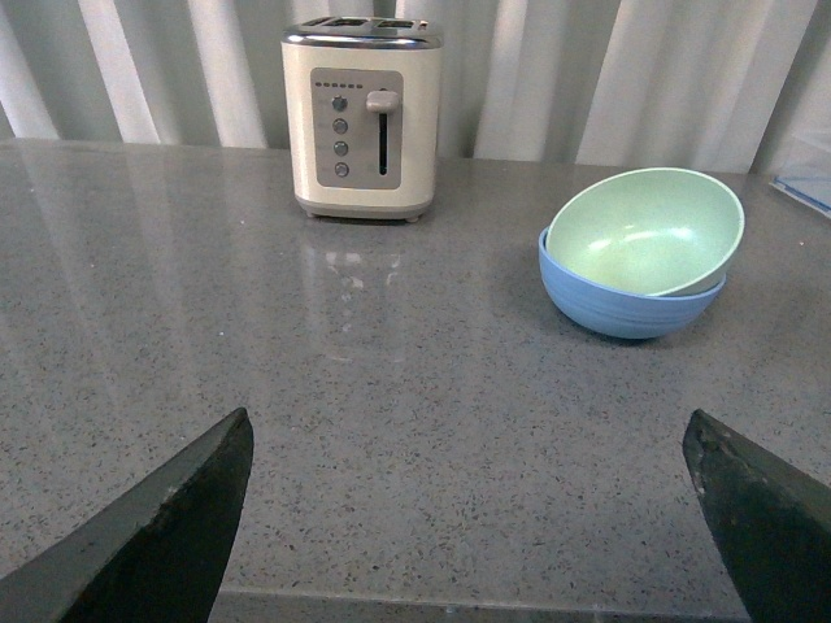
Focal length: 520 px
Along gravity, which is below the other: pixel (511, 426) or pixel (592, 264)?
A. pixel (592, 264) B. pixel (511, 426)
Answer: B. pixel (511, 426)
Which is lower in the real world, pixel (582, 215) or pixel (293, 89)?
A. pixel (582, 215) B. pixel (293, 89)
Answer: A. pixel (582, 215)
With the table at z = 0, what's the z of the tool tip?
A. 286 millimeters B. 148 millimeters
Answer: B. 148 millimeters
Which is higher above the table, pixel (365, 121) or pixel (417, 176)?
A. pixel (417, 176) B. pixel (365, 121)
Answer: B. pixel (365, 121)
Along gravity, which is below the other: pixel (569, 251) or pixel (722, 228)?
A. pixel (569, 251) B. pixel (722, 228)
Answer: A. pixel (569, 251)
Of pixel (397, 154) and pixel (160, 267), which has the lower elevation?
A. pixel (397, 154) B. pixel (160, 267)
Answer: B. pixel (160, 267)
